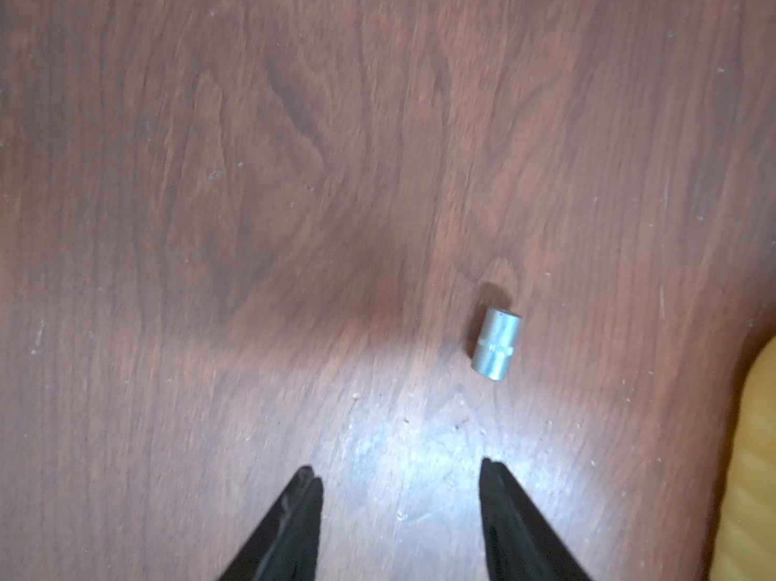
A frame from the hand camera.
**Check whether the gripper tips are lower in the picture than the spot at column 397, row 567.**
No.

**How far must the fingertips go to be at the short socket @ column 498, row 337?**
59 millimetres.

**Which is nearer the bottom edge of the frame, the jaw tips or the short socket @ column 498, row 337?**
The jaw tips.

